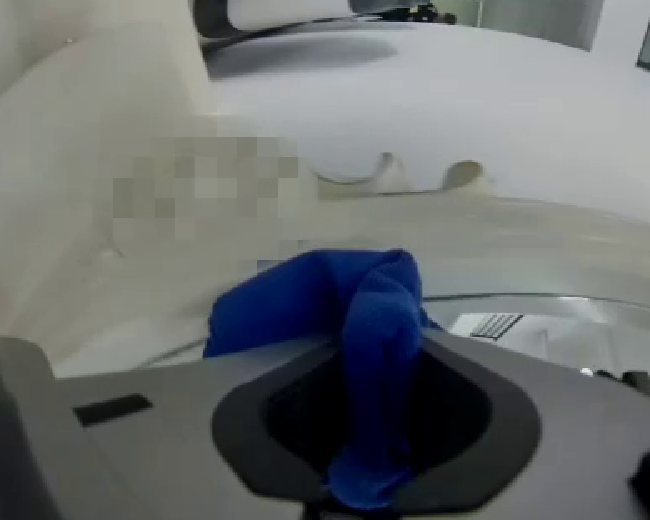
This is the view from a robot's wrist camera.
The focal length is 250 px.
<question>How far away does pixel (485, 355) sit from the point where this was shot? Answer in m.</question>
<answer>Pixel (485, 355) appears at a camera distance of 0.074 m.</answer>
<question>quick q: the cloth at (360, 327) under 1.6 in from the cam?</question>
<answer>no</answer>
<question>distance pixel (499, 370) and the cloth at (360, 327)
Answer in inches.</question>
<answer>The direct distance between pixel (499, 370) and the cloth at (360, 327) works out to 1.8 in.</answer>
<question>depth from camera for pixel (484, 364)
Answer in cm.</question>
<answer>Seen from the camera, pixel (484, 364) lies at a depth of 7.0 cm.</answer>
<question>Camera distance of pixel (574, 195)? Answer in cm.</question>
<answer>Pixel (574, 195) has a depth from the camera of 15.0 cm.</answer>
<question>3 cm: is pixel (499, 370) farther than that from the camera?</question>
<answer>yes</answer>
